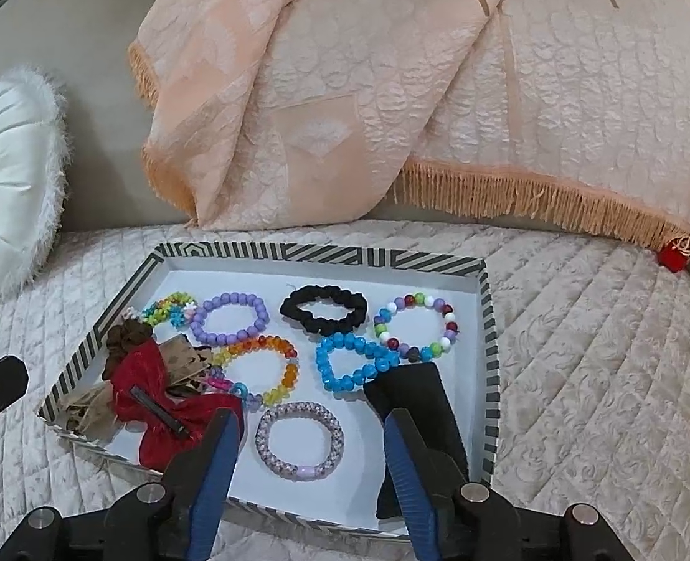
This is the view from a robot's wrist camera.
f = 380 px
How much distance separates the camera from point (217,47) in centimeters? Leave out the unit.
34
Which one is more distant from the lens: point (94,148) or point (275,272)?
point (94,148)
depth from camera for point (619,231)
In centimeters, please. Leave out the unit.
38
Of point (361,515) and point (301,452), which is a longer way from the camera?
point (301,452)
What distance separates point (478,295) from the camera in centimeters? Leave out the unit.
31
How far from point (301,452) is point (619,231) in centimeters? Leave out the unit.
44
